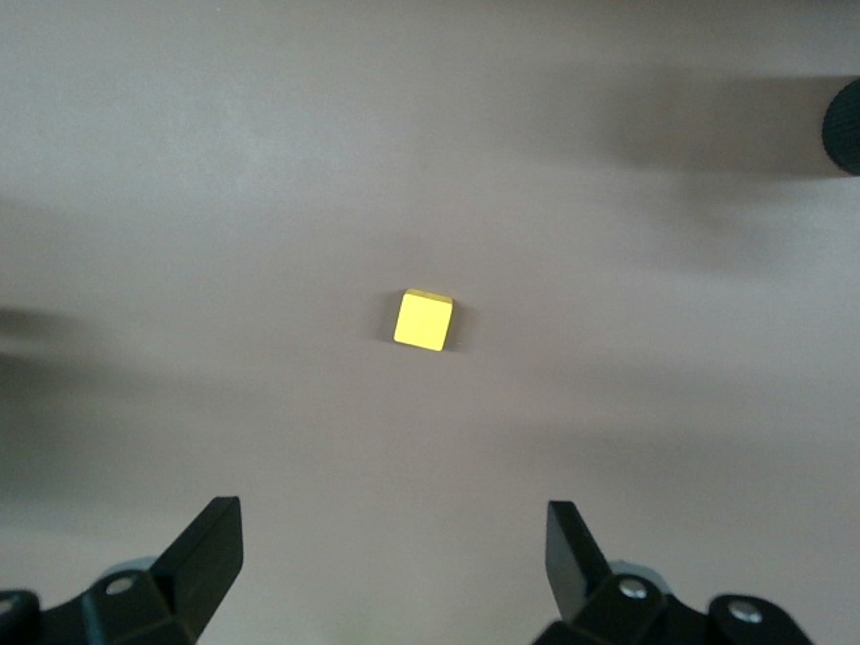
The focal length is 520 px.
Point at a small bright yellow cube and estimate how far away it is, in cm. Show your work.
Location: (425, 312)
Endpoints: (418, 345), (430, 293)
Apparent span = √((430 − 418)² + (345 − 293)²) = 53 px
Real span ≈ 5.4 cm
Distance from the camera = focal length × real span / apparent span = 520 × 5.4 / 53 = 53.0 cm
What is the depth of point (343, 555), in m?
0.623
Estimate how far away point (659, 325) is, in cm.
55.6
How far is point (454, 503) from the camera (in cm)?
60.4
